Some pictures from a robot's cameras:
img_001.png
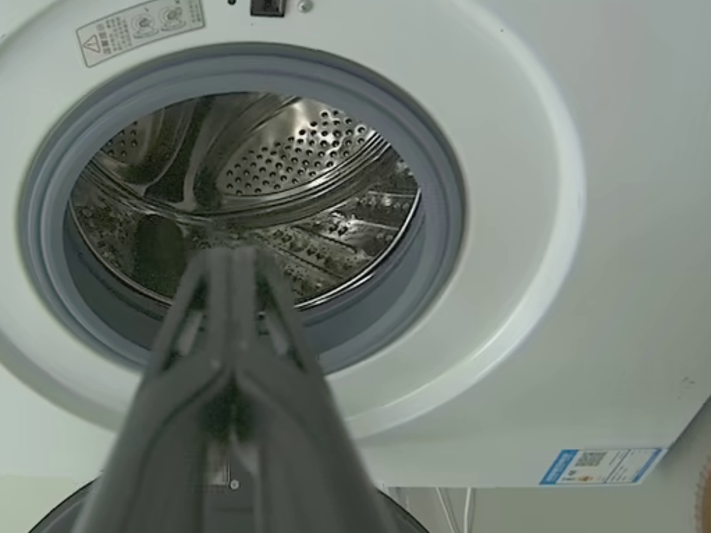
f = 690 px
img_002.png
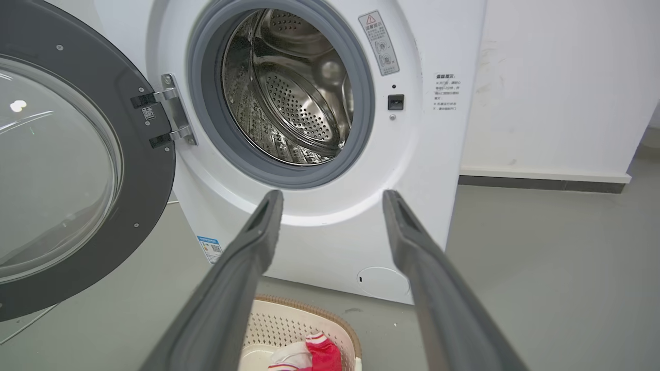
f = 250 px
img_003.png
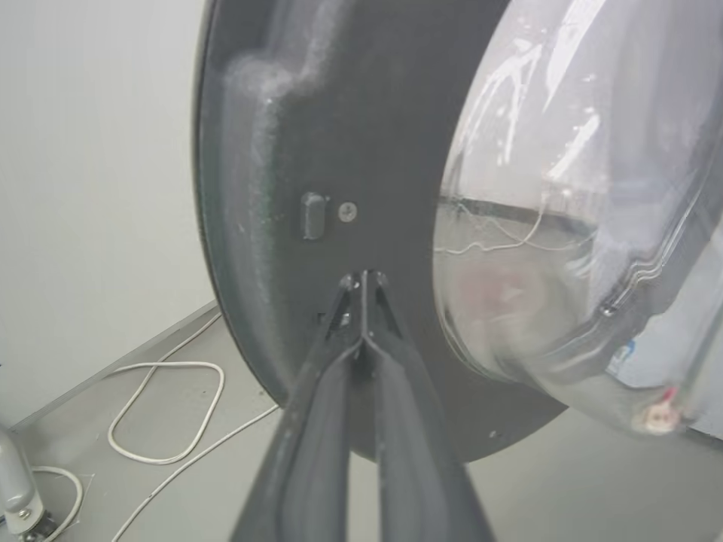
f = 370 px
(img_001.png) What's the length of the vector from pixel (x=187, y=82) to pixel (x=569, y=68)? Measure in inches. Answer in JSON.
{"result_in": 9.4}
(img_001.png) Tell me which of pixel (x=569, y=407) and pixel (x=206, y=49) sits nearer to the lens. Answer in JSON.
{"result": "pixel (x=206, y=49)"}
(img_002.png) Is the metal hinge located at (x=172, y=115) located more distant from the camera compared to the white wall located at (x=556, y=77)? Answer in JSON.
{"result": false}
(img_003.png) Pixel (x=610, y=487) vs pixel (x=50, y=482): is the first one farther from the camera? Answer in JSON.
{"result": false}
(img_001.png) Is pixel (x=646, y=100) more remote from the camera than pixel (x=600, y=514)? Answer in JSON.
{"result": false}
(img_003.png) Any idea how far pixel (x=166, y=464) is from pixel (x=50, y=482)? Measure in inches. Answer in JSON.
{"result_in": 8.4}
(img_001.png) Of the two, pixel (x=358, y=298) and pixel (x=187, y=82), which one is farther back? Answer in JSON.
{"result": "pixel (x=358, y=298)"}
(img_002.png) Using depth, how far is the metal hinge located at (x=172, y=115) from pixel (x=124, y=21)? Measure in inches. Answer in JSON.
{"result_in": 6.5}
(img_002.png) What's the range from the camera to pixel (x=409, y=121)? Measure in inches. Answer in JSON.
{"result_in": 14.9}
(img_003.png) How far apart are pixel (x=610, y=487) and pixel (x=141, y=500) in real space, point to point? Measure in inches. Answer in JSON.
{"result_in": 28.3}
